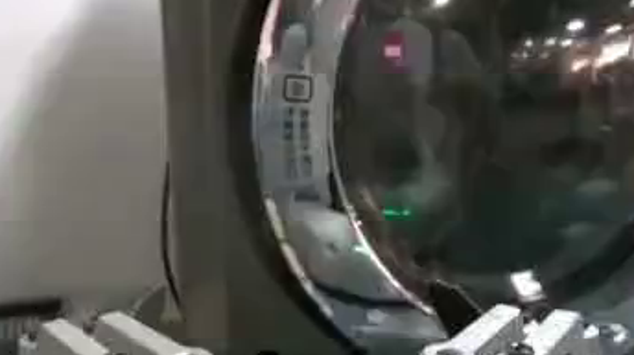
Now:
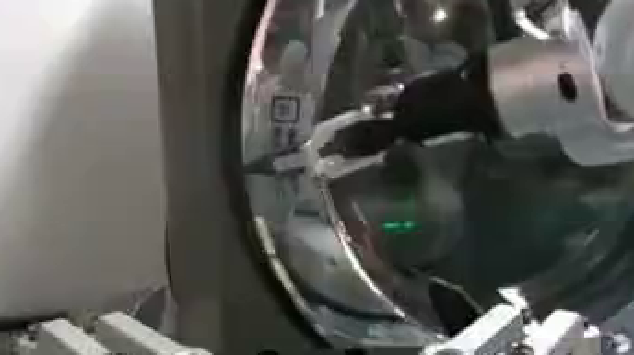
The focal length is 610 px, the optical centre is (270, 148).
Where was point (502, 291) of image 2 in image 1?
[505, 277]
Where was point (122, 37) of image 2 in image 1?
[121, 22]
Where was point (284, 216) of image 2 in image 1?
[286, 200]
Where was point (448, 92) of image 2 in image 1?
moved
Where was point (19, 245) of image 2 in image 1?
[14, 231]
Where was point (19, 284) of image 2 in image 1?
[14, 270]
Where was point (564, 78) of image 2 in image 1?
moved
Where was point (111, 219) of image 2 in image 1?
[108, 206]
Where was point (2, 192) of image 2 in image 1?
out of view
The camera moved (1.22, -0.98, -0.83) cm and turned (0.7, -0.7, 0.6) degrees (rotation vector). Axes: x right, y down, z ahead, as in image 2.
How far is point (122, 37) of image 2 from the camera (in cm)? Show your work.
Match in image 1: (121, 22)
Lens distortion: small
Without the rotation = (121, 22) rotated by (-0.7, 0.7, -0.6) degrees = (128, 32)
Parallax in x = 128 - 122 = 6 px, too small to triangulate
Depth ≈ 114.4 cm
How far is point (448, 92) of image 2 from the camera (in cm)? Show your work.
Match in image 1: it moved, so can't triangulate
Depth ≈ 39.8 cm
